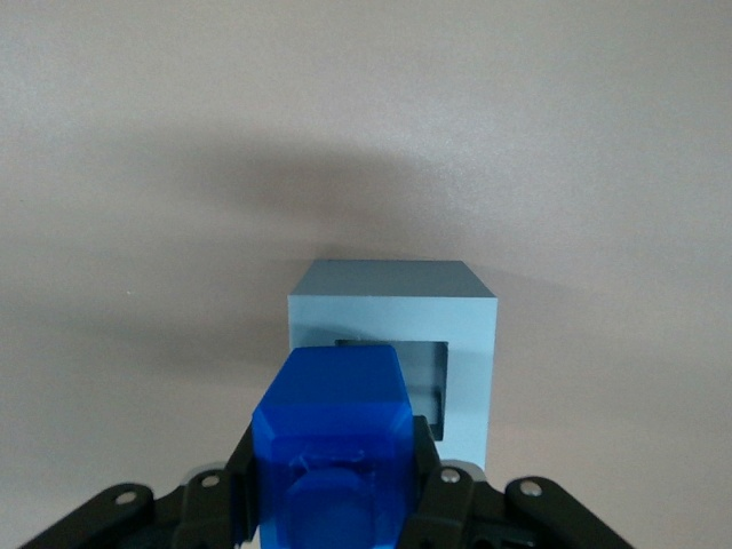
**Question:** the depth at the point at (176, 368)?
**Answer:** 0.278 m

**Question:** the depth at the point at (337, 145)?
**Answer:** 0.251 m

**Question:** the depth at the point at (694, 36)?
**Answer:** 0.237 m

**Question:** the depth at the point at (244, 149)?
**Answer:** 0.252 m

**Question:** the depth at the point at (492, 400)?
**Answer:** 0.279 m

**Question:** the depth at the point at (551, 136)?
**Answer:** 0.248 m

